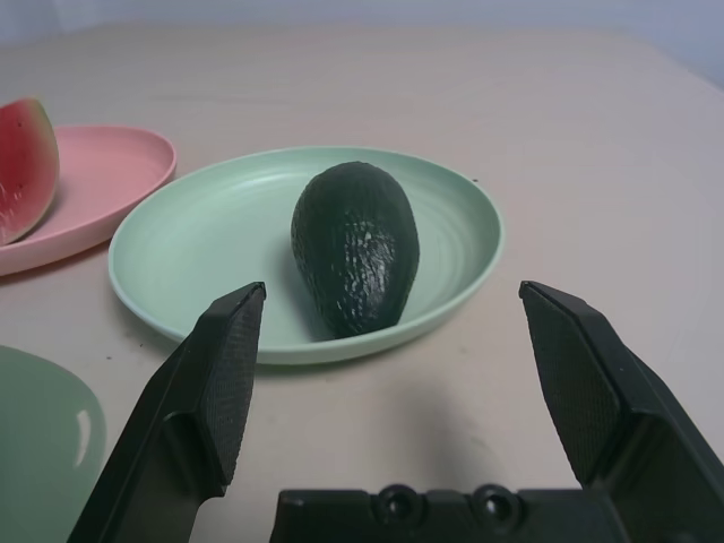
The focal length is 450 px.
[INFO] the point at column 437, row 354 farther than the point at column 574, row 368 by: 3.6 inches
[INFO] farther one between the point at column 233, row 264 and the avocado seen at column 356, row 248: the point at column 233, row 264
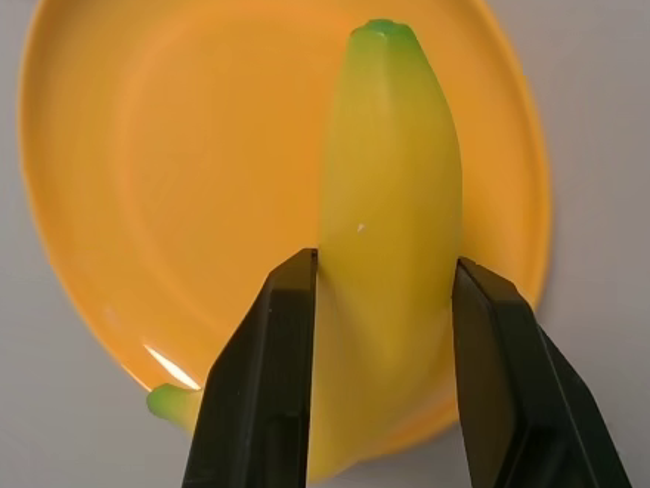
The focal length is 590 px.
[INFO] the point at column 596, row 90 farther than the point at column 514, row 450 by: 2.8 inches
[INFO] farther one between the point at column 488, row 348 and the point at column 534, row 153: the point at column 534, row 153
